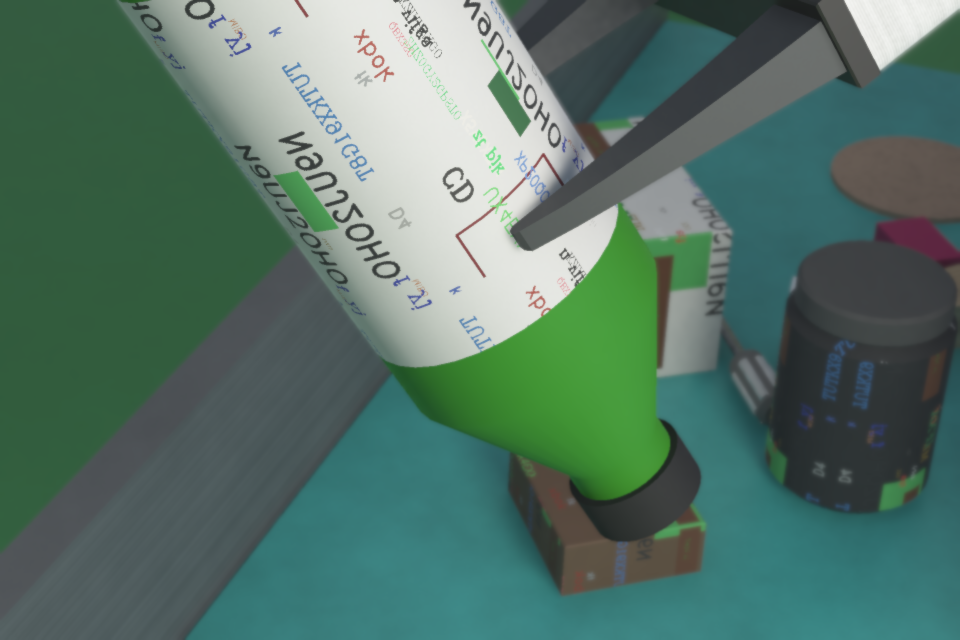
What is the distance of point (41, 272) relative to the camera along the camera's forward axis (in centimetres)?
237.8

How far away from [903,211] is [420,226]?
785 millimetres

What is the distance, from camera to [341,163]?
384 mm

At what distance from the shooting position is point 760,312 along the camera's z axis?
1.04 meters

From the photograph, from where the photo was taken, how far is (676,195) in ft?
3.19

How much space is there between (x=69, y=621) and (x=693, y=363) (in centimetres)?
39.1

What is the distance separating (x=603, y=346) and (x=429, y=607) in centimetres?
43.1

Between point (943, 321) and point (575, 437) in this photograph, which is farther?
point (943, 321)

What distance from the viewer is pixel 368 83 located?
1.232 feet

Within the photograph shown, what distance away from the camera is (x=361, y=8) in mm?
370

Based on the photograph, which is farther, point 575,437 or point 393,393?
point 393,393

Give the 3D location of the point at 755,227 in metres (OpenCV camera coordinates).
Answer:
(0.162, -0.054, 1.116)

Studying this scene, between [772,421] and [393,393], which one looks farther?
[393,393]

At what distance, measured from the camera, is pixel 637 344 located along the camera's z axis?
0.42 m

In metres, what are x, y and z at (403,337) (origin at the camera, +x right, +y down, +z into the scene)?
(-0.017, 0.004, 0.413)

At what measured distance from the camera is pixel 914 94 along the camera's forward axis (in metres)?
1.27

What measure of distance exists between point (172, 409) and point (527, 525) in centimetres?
18.9
